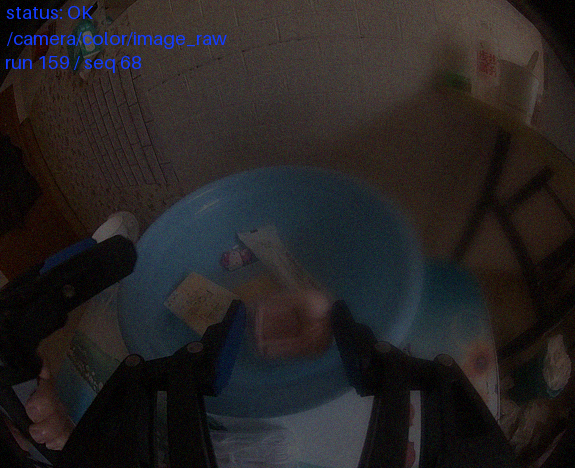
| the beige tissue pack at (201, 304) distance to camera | 17.7 cm. |
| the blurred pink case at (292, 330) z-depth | 10.1 cm. |
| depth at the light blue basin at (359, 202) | 21.0 cm. |
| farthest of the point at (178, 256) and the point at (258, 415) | The point at (178, 256). |
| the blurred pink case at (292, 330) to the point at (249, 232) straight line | 20.5 cm. |
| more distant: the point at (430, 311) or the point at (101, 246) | The point at (430, 311). |
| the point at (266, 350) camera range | 9.6 cm. |
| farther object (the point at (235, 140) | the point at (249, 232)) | The point at (235, 140). |
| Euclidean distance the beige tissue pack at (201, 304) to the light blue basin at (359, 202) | 17.9 cm. |
